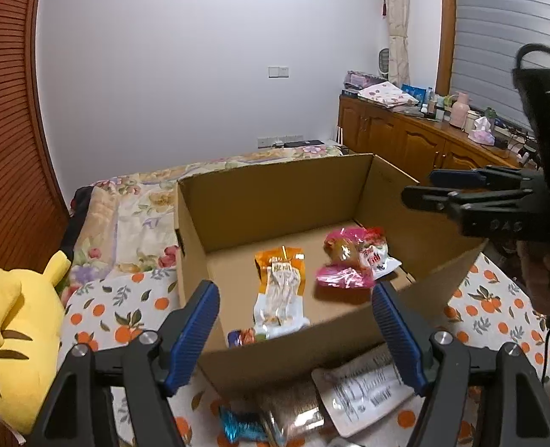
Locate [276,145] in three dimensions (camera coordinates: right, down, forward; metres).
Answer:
(0.007, -0.670, 2.191)

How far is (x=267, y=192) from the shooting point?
0.364 meters

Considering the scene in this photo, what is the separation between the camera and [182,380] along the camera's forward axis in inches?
2.76

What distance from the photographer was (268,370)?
0.179 metres

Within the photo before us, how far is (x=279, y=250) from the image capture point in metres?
0.366

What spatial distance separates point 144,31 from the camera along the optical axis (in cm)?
127.1

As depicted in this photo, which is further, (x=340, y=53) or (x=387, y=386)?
(x=340, y=53)

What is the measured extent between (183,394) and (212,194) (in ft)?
0.802

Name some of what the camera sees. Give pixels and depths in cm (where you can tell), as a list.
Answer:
- orange-print cloth [99,316]: 27.5 cm
- open cardboard box [231,206]: 35.5 cm
- blue-wrapped sweet [241,426]: 16.7 cm
- yellow plush toy [19,338]
- pink-wrapped snack [343,269]: 32.6 cm

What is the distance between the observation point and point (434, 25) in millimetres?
1247

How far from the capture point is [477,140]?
1072mm

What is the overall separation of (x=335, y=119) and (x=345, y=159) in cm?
207.8

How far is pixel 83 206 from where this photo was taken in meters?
0.834

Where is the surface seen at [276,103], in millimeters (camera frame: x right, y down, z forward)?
(-4, -972, 1963)

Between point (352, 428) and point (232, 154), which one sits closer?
point (352, 428)

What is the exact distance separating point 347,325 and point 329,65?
2262mm

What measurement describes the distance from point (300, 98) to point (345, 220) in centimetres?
187.2

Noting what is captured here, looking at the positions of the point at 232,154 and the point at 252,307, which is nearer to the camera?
the point at 252,307
